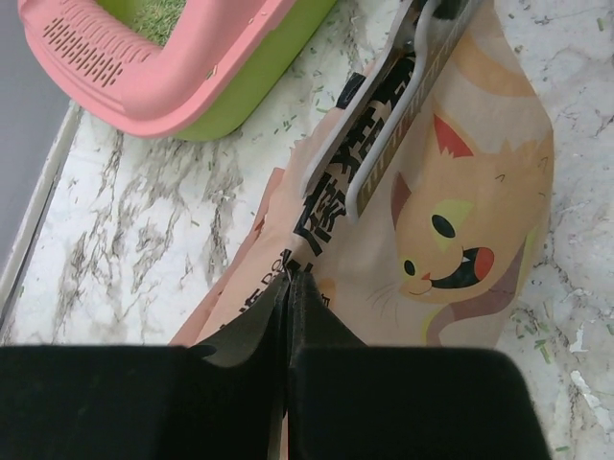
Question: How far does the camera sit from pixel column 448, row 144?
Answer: Approx. 16.9 centimetres.

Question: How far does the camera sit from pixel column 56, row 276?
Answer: Approx. 41.4 centimetres.

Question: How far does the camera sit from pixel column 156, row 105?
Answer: Approx. 27.3 centimetres.

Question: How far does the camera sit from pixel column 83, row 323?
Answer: Approx. 38.7 centimetres.

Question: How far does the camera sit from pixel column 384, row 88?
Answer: Approx. 13.7 centimetres.

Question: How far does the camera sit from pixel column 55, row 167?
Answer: Approx. 44.9 centimetres.

